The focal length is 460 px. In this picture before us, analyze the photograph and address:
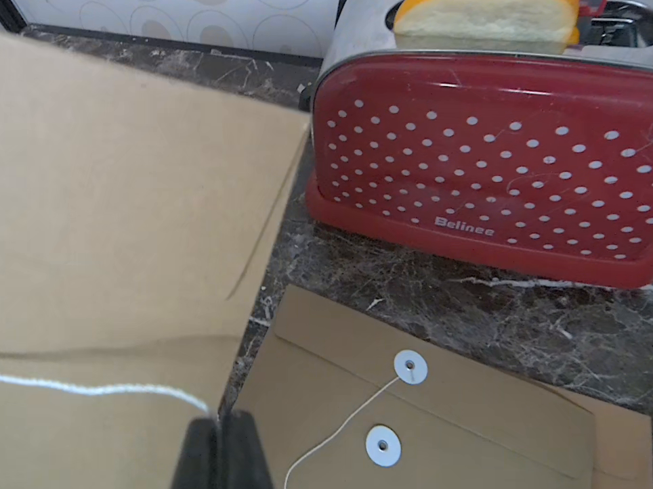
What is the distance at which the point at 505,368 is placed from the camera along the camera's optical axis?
1.358 feet

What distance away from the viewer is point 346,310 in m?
0.428

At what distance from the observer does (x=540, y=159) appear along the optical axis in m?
0.328

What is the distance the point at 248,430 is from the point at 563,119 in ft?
0.913

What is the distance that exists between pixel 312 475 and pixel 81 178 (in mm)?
336

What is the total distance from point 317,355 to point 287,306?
0.048 m

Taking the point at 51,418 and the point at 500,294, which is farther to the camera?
the point at 500,294

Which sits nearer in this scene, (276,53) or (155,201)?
(155,201)

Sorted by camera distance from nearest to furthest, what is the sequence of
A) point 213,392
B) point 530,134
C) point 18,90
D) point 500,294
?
point 18,90
point 213,392
point 530,134
point 500,294

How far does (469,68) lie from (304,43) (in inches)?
14.59

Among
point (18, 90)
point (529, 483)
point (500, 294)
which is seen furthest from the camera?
point (500, 294)

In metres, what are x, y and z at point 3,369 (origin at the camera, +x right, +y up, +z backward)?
(-0.086, -0.032, -0.110)

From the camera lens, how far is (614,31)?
30.4 cm

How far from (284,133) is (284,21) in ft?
1.860

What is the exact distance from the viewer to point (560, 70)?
29.0 centimetres

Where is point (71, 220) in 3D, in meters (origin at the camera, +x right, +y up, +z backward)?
(-0.057, 0.005, -0.093)

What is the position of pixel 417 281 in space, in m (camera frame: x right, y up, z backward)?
(0.075, -0.027, -0.446)

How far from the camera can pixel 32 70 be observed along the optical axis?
0.078 m

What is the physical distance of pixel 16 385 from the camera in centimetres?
11.2

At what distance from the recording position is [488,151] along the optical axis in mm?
332

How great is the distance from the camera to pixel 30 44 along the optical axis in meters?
0.076

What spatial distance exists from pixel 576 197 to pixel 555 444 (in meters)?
0.161

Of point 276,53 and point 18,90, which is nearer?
point 18,90
